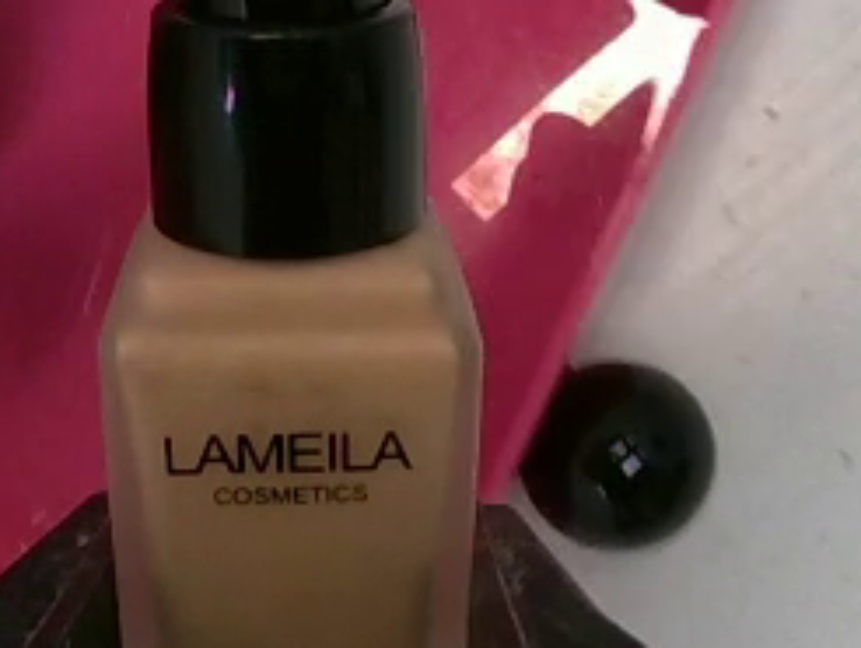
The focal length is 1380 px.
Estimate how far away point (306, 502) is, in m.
0.114
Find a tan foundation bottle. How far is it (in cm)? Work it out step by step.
Position in the image: (292, 348)
Endpoints: (106, 380), (477, 380)
Size in the image = 477 - 106 = 371 px
Physical size ~ 3.0 cm
Depth = focal length * physical size / size in the image = 1380 * 3.0 / 371 = 11.2 cm
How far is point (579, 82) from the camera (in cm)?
23.1
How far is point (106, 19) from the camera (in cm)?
25.3
